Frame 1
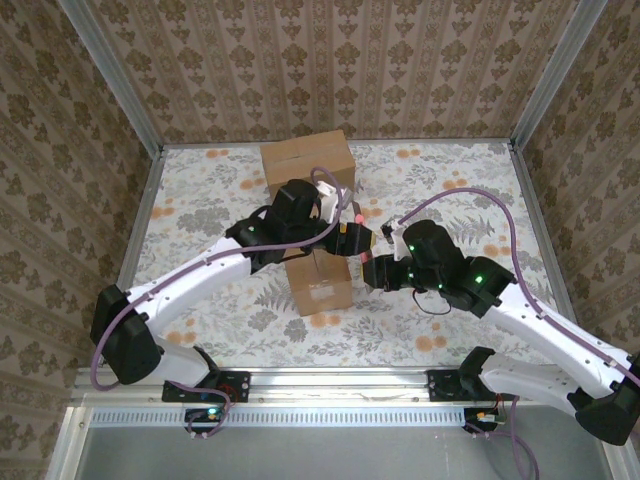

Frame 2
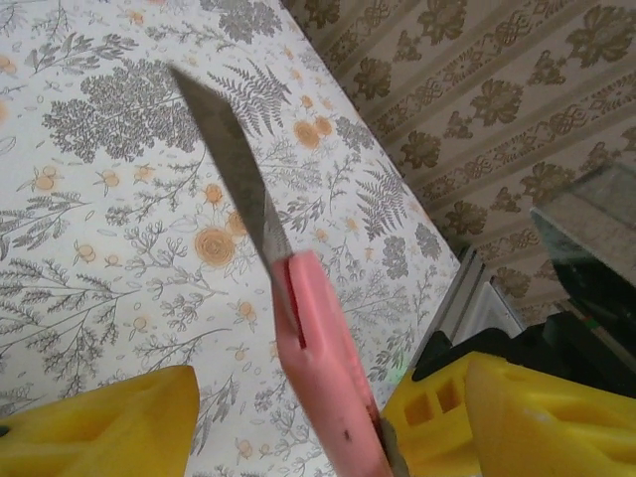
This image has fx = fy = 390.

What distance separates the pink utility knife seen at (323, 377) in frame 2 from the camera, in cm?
8.1
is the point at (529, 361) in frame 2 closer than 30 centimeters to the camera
yep
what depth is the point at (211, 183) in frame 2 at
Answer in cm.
39.0
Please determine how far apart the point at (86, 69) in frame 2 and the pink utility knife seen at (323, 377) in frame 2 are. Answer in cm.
38.8
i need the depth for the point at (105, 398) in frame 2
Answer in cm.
7.4
